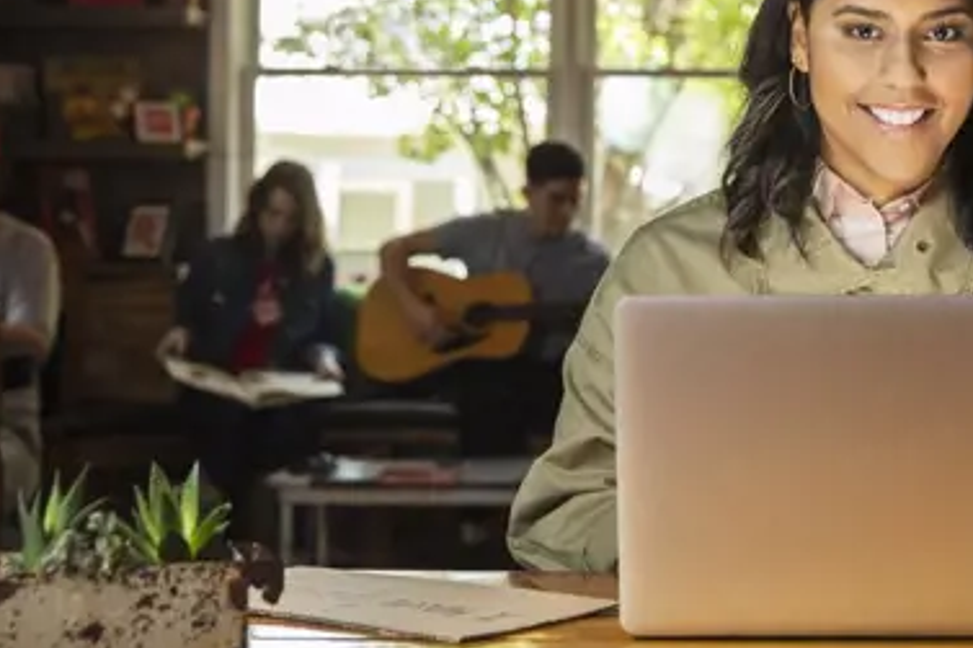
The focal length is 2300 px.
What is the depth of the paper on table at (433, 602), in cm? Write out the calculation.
Edges: (252, 593), (586, 616)
True size: about 23.4 cm
Apparent size = sqrt((586 - 252)^2 + (616 - 593)^2) = 335 px
Depth = focal length * true size / apparent size = 2300 * 23.4 / 335 = 160.7 cm
